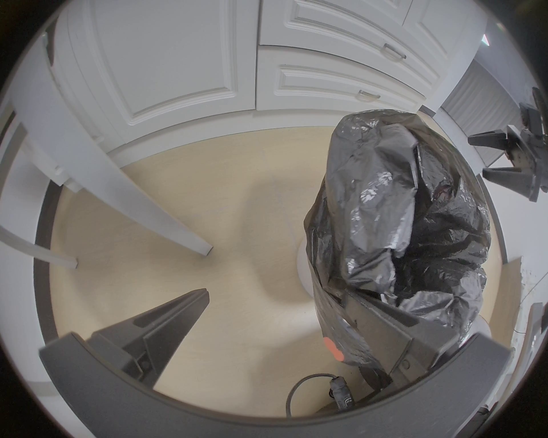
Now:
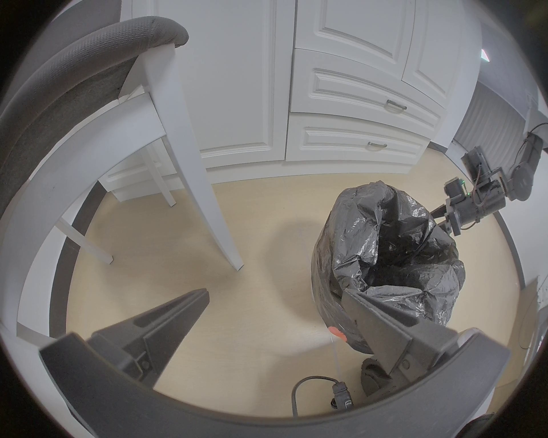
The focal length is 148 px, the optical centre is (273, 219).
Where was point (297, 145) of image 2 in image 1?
[271, 89]
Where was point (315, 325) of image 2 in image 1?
[304, 311]
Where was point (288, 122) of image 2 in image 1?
[257, 58]
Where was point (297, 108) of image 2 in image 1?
[269, 40]
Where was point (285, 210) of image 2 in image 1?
[260, 172]
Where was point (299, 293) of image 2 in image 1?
[283, 275]
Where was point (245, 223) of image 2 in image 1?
[210, 193]
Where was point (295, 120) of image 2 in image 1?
[267, 56]
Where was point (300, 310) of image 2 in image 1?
[286, 295]
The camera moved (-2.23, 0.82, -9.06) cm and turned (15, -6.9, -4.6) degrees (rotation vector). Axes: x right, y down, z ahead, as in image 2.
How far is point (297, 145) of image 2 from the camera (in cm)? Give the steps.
In image 1: (271, 89)
Lens distortion: too large to triangulate
Depth: about 48.4 cm
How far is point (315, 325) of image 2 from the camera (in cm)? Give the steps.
In image 1: (304, 311)
Lens distortion: too large to triangulate
Depth: about 29.5 cm
